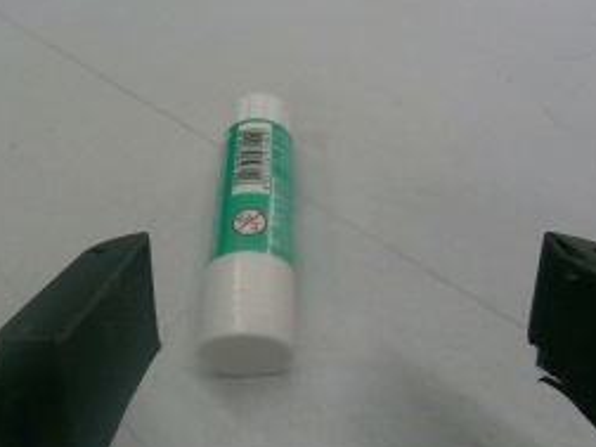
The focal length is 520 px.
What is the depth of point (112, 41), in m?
0.274
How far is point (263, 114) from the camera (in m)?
0.177
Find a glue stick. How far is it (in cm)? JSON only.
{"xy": [247, 325], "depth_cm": 12.9}
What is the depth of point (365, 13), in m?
0.254
